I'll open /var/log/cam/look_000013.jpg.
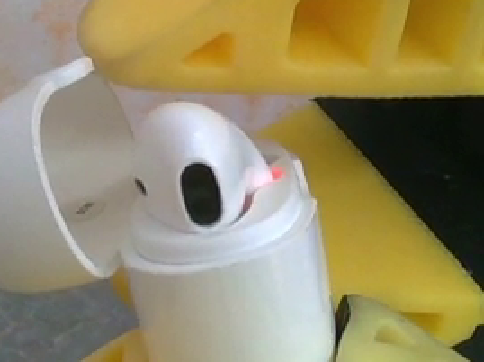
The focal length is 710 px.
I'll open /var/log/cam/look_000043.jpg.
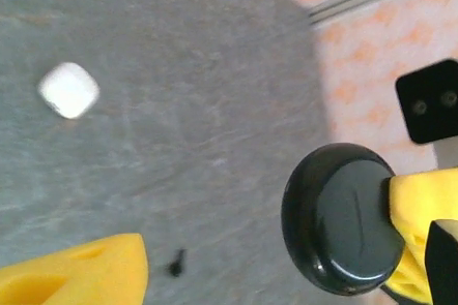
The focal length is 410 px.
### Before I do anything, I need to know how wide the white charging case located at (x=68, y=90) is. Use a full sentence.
Edge to edge, the white charging case located at (x=68, y=90) spans 4.6 centimetres.

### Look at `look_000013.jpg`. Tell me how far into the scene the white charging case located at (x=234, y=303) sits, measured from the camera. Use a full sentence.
The white charging case located at (x=234, y=303) sits 6.4 centimetres from the camera.

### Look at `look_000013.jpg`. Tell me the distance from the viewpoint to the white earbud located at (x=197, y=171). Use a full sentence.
The depth at the white earbud located at (x=197, y=171) is 6.6 centimetres.

